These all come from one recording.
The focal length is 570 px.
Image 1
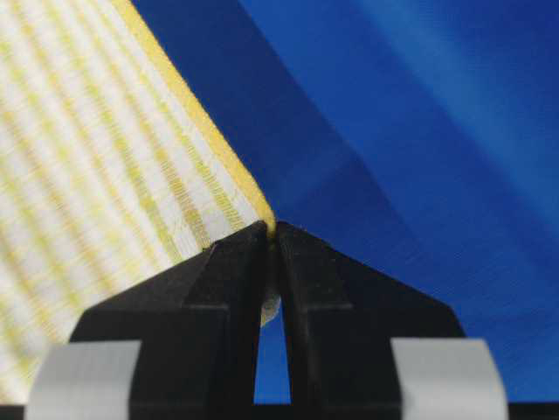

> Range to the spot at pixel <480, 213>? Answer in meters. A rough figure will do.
0.21 metres.
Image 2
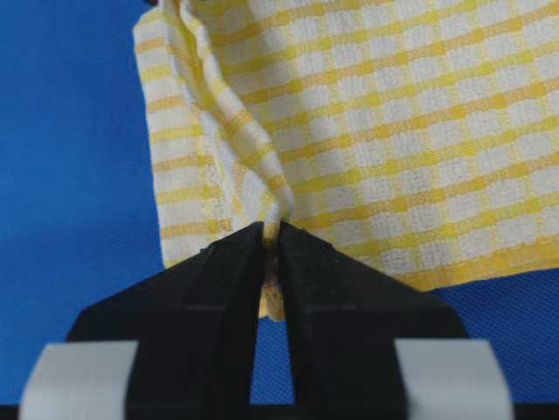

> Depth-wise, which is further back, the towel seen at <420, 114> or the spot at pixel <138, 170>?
The spot at pixel <138, 170>.
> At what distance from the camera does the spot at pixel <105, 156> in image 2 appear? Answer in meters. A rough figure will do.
0.25 metres.
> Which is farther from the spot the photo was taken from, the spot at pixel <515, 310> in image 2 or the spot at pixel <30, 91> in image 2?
The spot at pixel <30, 91> in image 2.
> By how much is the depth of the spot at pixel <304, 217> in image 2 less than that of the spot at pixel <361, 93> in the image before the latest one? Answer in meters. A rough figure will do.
0.03 metres.
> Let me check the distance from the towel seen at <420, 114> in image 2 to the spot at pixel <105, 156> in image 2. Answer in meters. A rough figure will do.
0.13 metres.
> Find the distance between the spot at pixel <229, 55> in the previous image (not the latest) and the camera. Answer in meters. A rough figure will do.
0.24 metres.
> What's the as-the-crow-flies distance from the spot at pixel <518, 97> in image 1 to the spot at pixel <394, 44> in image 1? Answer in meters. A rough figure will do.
0.05 metres.
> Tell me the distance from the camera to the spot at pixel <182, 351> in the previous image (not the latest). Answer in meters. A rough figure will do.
0.07 metres.
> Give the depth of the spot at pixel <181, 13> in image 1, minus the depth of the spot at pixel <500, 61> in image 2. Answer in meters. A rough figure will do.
0.05 metres.
